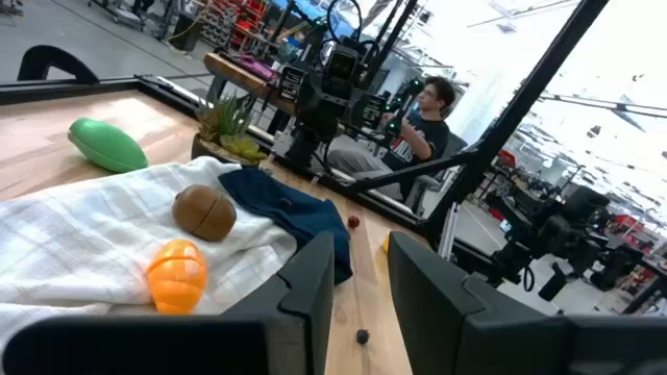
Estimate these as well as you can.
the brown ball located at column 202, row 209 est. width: 0.063 m
